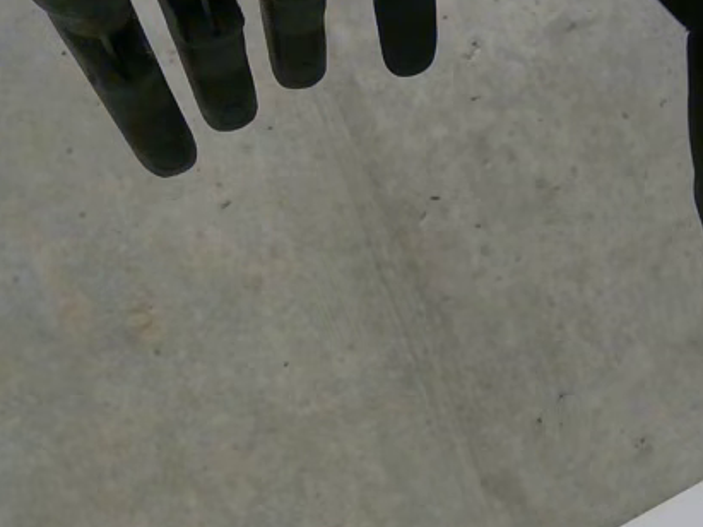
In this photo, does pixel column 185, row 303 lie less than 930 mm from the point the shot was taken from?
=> yes
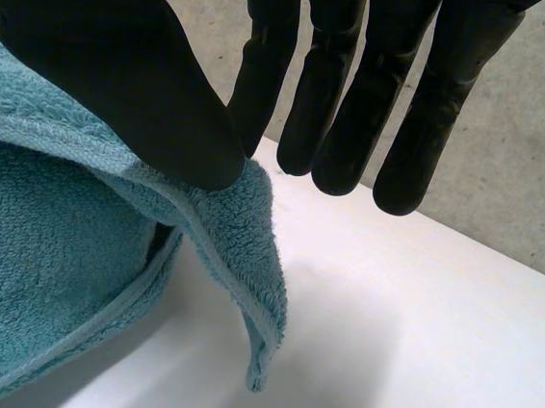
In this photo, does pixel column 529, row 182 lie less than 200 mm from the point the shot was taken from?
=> no
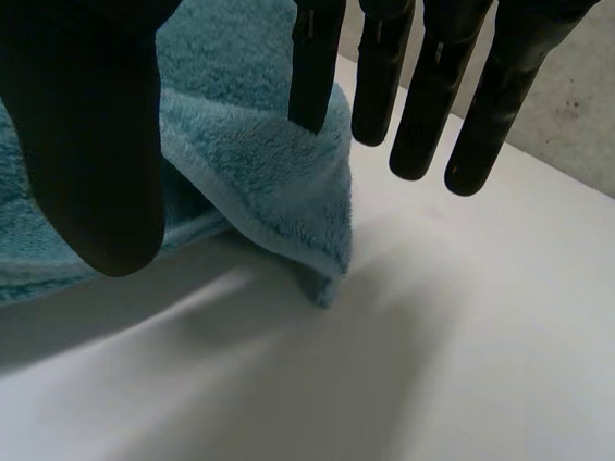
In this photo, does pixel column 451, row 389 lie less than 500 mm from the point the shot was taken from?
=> yes
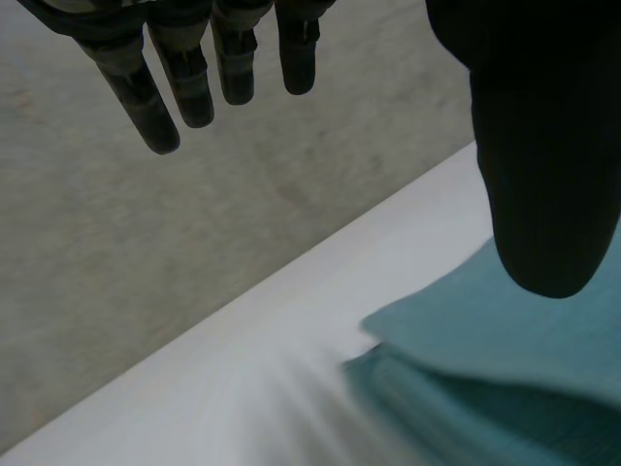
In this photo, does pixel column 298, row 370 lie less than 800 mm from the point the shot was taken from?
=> yes
